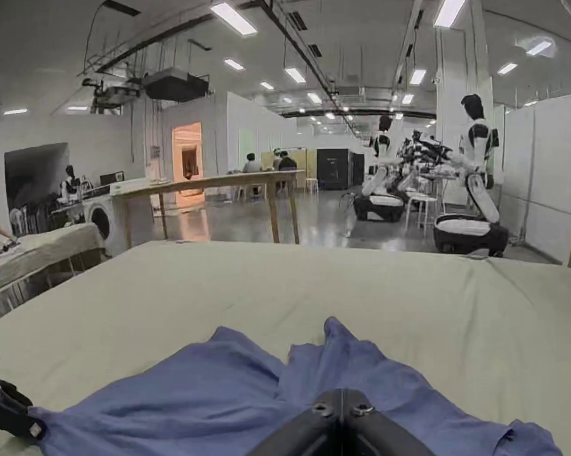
Is the point at (446,111) in excess of 2300 mm from the lens?
Answer: yes
What's the distance to the point at (362,345) from the camera position? No need to be exact.
Answer: 382 mm
I need to know if the point at (290,337) is closer than 300 mm to the camera.
Answer: no
What is the depth value of the point at (305,137)? No need to be exact.
Answer: 8280 mm
Depth to the point at (148,321), please. No need to be exact.
Answer: 550 mm
Quick check: how far is the point at (446,111) from the point at (305,137)? No need to be exact.
Answer: 4452 mm
Find the distance between the point at (290,337) and the point at (366,326). No need to be exact.
Answer: 147 mm
